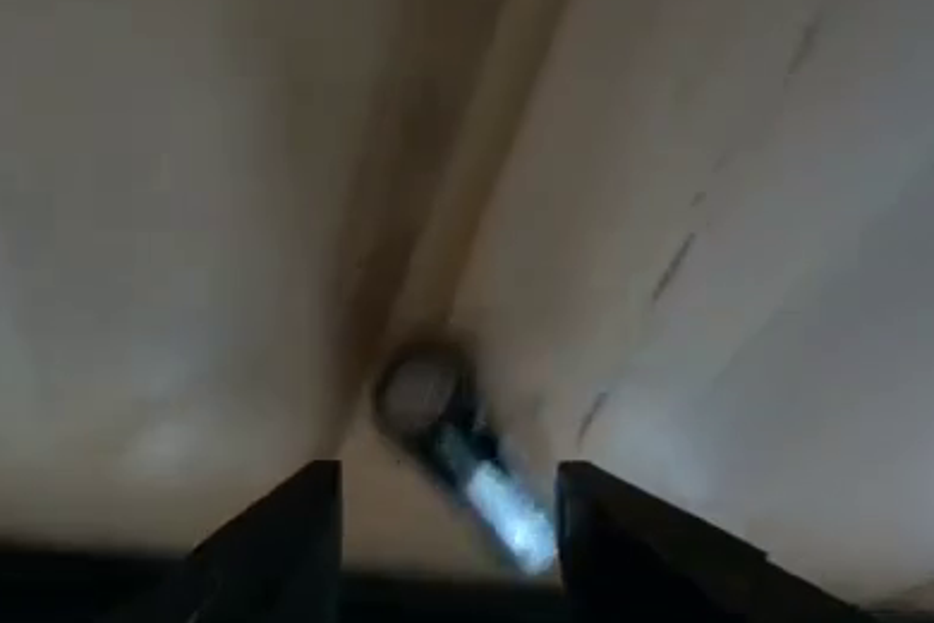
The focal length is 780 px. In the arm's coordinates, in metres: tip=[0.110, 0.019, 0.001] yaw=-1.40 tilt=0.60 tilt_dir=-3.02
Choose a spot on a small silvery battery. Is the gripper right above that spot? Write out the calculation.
Small silvery battery: pixel (463, 444)
Spot straight below the gripper: (442, 442)
Error right in the image ≈ 0.003 m
Error up in the image ≈ -0.001 m
Image right, in the arm's axes = (cos(yaw), sin(yaw)) = (cos(-1.40), sin(-1.40)) = (0.170, -0.985)
Image up, in the arm's axes = (-sin(yaw), cos(yaw)) = (0.985, 0.170)
Move = error right * image right + error up * image up = 0.003 * (0.170, -0.985) + (-0.001) * (0.985, 0.170) = (0.000, -0.003) m
Target = tip + move = (0.110, 0.019) + (0.000, -0.003) = (0.110, 0.016) m
Distance to move = sqrt(0.000^2 + (-0.003)^2) = 0.003 m
Lined up (within 0.02 m)? 0.003 < 0.02, so yes
